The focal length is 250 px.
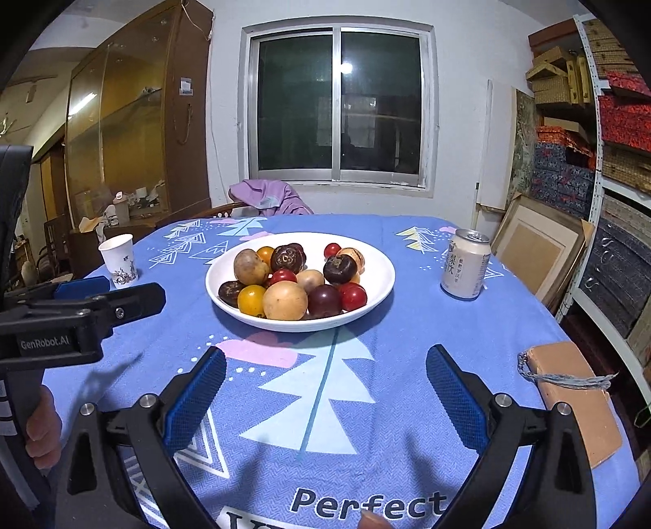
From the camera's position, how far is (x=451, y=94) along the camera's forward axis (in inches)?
39.56

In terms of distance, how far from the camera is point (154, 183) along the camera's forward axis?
3.578ft

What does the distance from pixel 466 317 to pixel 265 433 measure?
269mm

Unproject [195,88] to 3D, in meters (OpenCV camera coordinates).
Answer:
(-0.753, -1.077, 0.972)

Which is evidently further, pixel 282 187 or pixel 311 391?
pixel 282 187

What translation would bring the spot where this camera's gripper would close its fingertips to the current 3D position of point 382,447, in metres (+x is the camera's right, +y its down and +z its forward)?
(0.040, 0.088, 0.021)

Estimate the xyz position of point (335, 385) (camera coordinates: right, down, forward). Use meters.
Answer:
(0.008, 0.096, 0.207)

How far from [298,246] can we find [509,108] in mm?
1552

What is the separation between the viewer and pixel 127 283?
342mm

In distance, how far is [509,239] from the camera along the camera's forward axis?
1.131 m

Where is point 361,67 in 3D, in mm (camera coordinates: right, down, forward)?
(208, -1256, 1096)

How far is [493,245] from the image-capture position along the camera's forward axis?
1284mm

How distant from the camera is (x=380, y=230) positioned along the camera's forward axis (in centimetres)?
56.3

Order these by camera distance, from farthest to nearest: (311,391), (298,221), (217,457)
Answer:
1. (298,221)
2. (311,391)
3. (217,457)

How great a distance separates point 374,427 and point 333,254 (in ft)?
0.907

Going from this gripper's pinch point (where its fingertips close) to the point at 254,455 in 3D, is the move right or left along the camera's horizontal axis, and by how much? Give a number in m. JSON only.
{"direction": "left", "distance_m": 0.054}

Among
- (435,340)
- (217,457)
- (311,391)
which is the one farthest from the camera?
(435,340)

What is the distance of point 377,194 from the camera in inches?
53.89

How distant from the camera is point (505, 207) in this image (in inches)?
48.29

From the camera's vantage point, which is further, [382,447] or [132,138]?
[132,138]

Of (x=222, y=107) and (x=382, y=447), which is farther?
(x=222, y=107)

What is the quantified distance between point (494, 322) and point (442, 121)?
1.327 metres

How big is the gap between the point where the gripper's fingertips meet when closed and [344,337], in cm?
13.8

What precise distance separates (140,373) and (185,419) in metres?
0.204

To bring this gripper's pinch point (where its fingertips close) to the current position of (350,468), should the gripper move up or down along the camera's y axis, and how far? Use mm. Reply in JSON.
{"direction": "down", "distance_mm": 96}

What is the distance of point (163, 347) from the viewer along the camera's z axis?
233 millimetres

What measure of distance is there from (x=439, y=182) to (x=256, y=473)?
4.964ft
